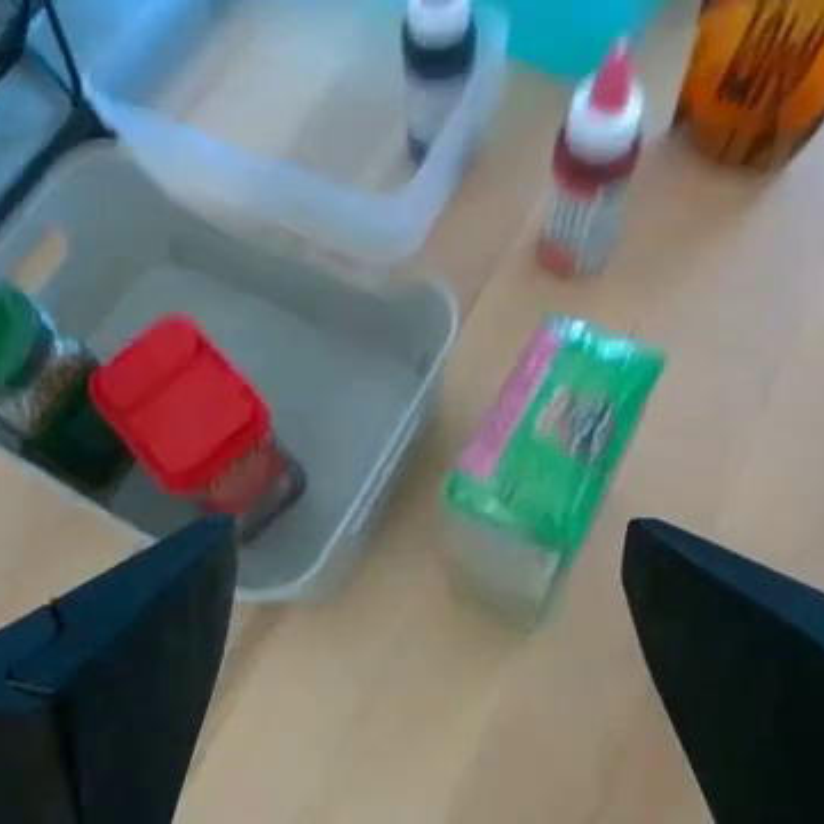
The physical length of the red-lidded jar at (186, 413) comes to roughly 9.0 centimetres.
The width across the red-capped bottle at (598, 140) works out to 3.2 centimetres.
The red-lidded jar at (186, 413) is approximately 4.8 centimetres in width.
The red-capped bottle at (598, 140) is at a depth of 28.7 centimetres.
